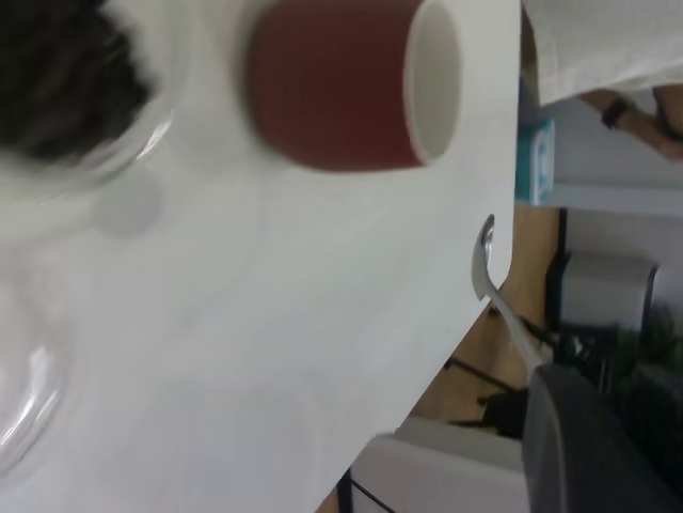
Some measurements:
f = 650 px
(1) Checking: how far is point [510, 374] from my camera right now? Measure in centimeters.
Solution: 431.0 cm.
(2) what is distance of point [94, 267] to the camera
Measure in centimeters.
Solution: 25.6 cm.
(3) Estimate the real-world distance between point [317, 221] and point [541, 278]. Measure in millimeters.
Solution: 4556 mm.
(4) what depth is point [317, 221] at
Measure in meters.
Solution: 0.405 m.
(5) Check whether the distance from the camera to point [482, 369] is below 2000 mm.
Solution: No.
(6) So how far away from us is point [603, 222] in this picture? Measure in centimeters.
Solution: 482.6 cm.
